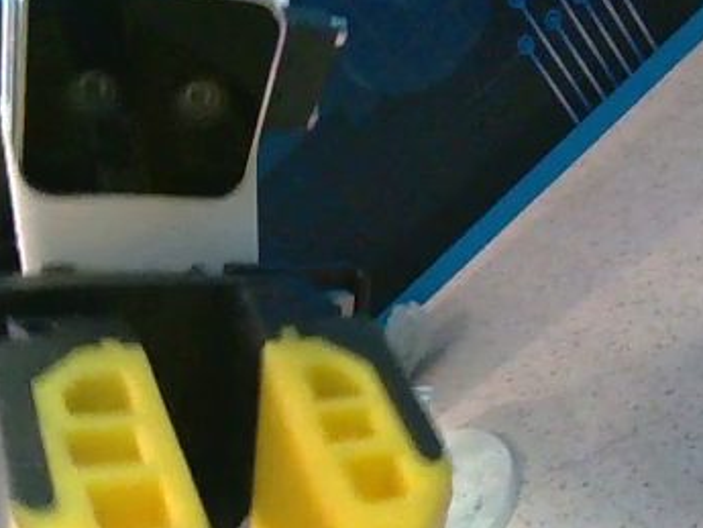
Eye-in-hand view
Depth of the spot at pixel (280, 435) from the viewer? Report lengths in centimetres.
14 cm.

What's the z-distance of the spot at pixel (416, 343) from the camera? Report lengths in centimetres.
61 cm.

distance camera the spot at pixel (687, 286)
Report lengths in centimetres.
48 cm.

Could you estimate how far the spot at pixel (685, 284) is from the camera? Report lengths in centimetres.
49 cm.

